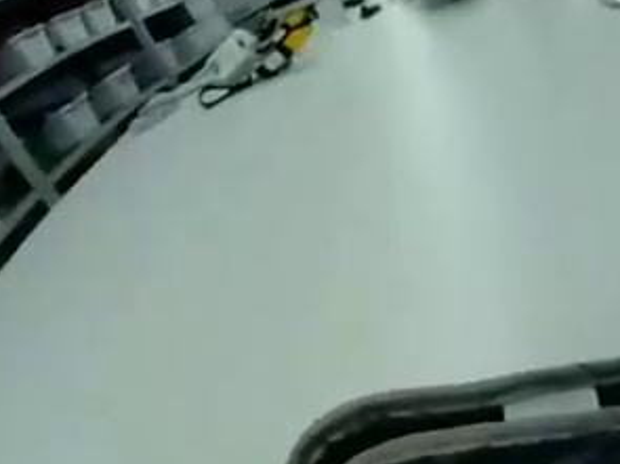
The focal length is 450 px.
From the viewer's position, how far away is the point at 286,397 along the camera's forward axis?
174 mm

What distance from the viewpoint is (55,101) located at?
281.9cm

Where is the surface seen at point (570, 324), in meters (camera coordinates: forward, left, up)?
(0.141, -0.095, -0.030)

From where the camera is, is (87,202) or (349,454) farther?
(87,202)

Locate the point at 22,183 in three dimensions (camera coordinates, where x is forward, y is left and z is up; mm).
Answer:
(2351, 1767, 384)

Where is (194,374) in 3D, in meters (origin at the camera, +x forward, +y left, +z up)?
(0.212, 0.059, -0.070)

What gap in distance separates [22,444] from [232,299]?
187 millimetres

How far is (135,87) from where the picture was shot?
9.532 feet

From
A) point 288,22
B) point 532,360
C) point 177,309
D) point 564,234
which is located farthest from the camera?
point 288,22

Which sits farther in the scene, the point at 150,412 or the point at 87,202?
the point at 87,202

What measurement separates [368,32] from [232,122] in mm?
322

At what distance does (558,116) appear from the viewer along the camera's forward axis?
25.9 centimetres

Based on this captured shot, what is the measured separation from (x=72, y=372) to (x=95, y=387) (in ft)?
0.144

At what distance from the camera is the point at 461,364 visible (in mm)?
150

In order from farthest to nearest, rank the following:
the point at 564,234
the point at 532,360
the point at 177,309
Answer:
the point at 177,309 > the point at 564,234 > the point at 532,360

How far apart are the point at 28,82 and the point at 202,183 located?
9.832 feet

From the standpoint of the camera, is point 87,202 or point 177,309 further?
point 87,202

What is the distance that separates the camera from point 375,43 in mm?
629

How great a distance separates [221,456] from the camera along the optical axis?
16.3cm

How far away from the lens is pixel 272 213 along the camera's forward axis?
311 millimetres

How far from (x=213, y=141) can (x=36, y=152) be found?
2.466 m

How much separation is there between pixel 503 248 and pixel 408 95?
0.240 metres

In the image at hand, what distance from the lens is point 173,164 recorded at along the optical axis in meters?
0.563
